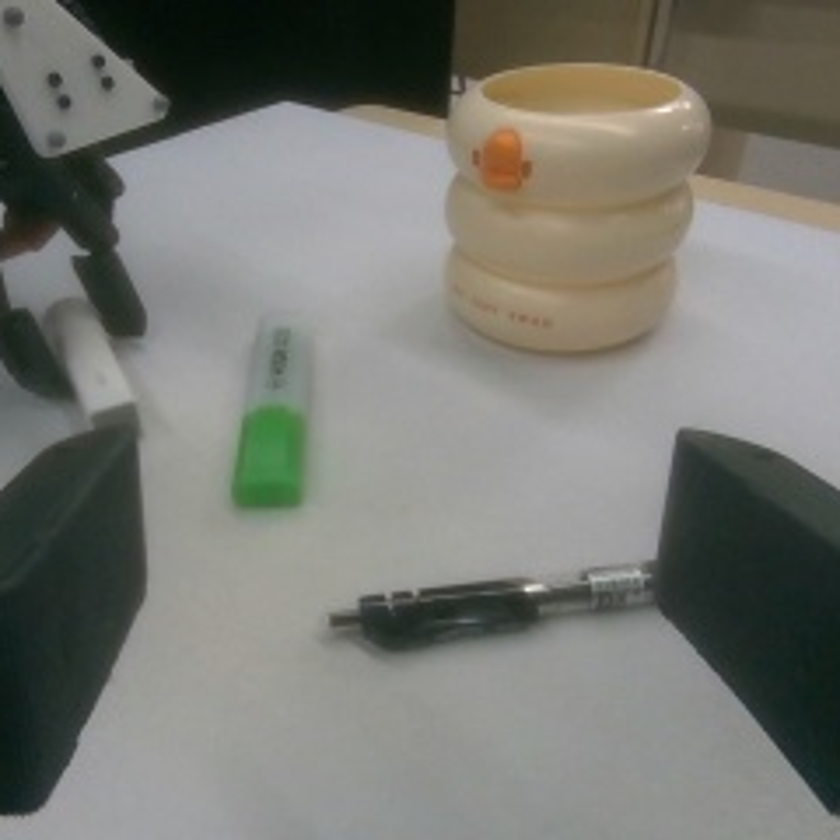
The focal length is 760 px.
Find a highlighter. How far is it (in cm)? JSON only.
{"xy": [274, 425], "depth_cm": 28.1}
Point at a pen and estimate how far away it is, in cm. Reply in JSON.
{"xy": [407, 621], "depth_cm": 21.4}
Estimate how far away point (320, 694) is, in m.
0.206
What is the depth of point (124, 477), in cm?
9.1
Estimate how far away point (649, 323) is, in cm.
32.5
